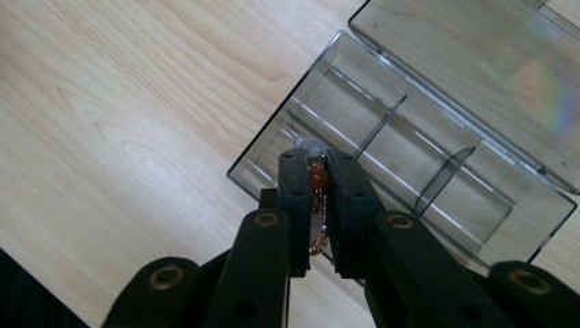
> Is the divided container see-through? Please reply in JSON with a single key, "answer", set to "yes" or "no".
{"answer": "yes"}
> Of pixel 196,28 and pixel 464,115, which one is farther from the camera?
pixel 196,28
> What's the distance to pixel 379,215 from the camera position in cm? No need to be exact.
7 cm
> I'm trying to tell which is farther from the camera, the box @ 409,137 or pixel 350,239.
the box @ 409,137
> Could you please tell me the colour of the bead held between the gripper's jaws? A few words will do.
Reddish-brown
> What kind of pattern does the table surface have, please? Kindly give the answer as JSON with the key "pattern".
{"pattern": "wood grain"}
